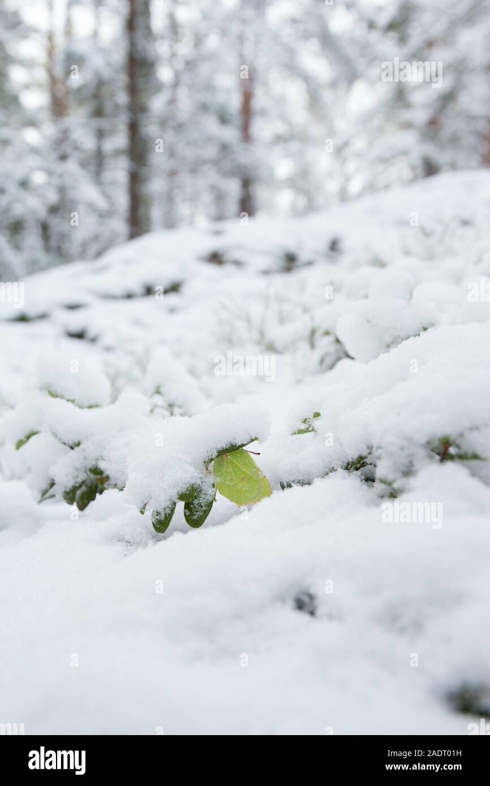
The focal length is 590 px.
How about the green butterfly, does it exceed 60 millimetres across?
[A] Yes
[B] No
[B]
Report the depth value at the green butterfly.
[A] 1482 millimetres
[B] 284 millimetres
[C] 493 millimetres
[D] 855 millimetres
[B]
